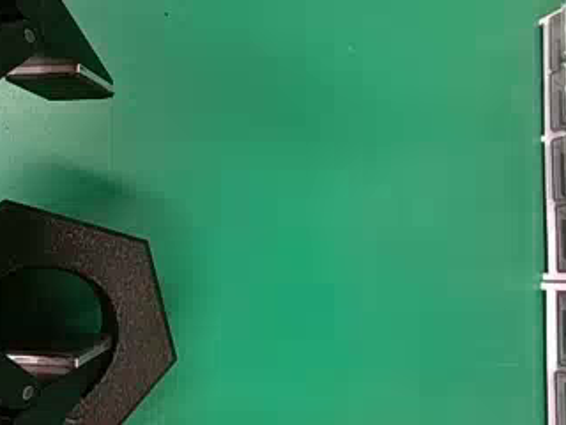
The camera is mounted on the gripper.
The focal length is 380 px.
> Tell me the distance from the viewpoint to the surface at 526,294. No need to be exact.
roughly 15 in
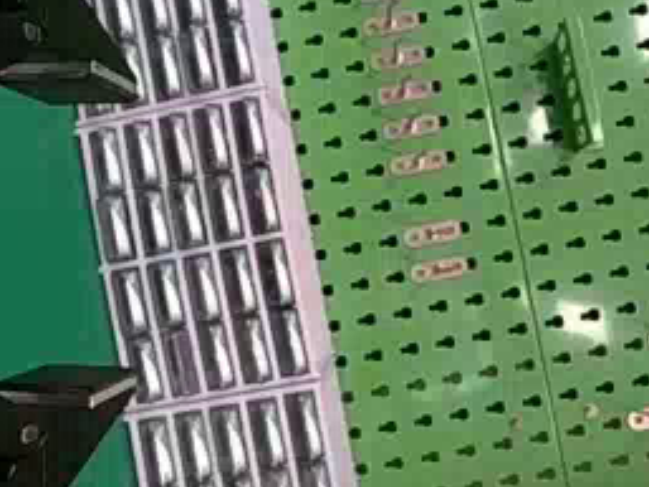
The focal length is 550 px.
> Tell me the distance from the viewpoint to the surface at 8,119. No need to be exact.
roughly 21 in
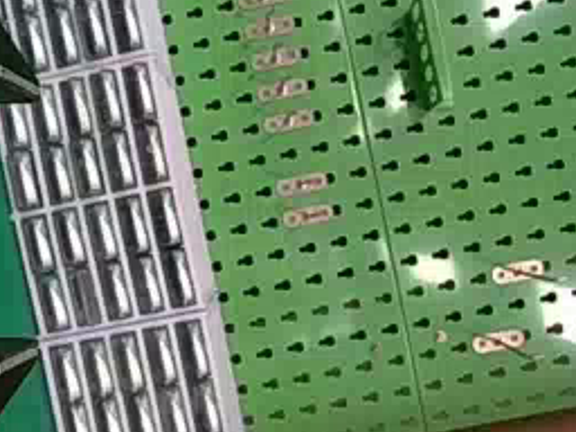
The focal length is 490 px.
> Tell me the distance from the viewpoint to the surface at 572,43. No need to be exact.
roughly 30 in
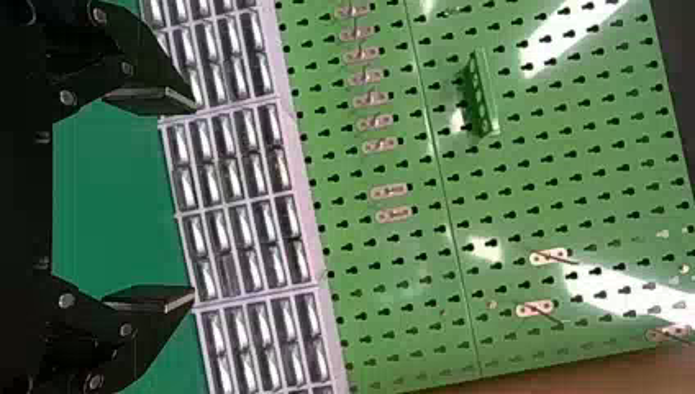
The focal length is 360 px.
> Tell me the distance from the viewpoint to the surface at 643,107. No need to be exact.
roughly 29 in
